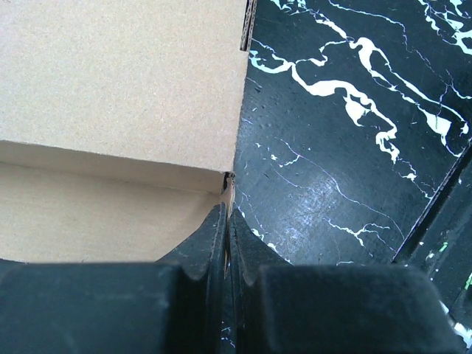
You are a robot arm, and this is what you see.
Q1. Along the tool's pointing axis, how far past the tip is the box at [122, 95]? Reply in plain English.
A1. To be level with the box at [122, 95], the gripper must still advance 3.1 centimetres.

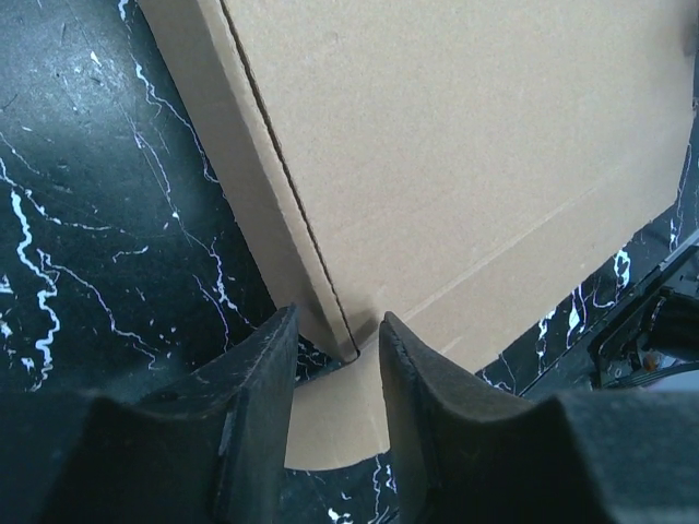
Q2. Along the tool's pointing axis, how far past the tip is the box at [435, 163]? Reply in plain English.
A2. To be level with the box at [435, 163], the gripper must still advance 4.3 centimetres.

